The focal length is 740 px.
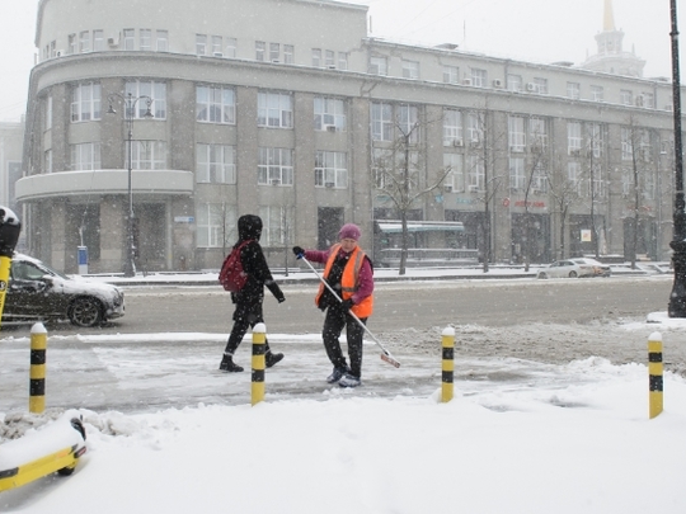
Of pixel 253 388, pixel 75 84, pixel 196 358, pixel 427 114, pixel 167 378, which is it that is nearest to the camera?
pixel 253 388

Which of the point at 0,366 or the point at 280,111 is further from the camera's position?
the point at 280,111

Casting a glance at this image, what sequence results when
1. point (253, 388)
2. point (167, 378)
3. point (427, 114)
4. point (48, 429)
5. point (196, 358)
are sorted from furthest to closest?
point (427, 114) > point (196, 358) > point (167, 378) > point (253, 388) > point (48, 429)

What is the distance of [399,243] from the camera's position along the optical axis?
5226 centimetres

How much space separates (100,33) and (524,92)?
32936 mm

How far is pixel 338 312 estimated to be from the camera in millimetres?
7634

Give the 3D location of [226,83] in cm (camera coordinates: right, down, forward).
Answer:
(-733, -1098, 4625)

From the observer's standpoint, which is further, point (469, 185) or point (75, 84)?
point (469, 185)

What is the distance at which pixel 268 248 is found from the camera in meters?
46.8

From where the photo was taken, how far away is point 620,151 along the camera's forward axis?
6257 cm

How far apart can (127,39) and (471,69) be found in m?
26.8

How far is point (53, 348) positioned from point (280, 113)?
128ft

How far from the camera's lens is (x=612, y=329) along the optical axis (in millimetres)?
15001

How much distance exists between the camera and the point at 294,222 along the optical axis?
4838 centimetres

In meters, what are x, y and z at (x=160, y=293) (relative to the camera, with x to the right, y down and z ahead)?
(-6.08, 1.23, 24.40)

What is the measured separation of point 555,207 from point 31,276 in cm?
5094

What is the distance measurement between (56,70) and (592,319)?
39.4 m

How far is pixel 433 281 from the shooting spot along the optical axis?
38.2m

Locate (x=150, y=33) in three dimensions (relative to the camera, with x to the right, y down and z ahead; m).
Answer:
(-12.21, -14.19, 46.42)

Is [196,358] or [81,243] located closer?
[196,358]

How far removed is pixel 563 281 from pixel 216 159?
911 inches

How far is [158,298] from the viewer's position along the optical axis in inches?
869

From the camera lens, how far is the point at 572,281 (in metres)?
34.8
